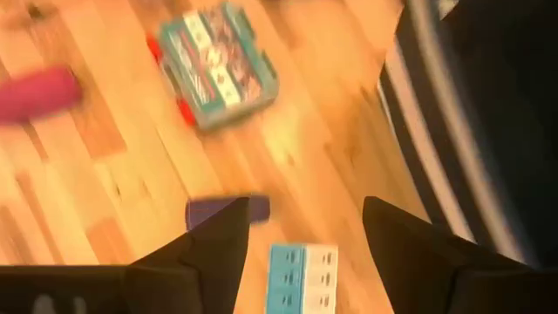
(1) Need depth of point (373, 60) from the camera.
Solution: I'd estimate 44.6 centimeters.
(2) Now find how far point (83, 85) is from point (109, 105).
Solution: About 4.5 centimeters apart.
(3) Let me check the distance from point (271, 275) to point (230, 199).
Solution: I'd say 10.8 centimeters.
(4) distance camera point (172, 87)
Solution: The camera is 35.9 centimeters from point (172, 87).
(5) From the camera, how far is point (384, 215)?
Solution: Depth: 8.6 centimeters.
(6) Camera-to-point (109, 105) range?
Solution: The camera is 37.9 centimeters from point (109, 105).
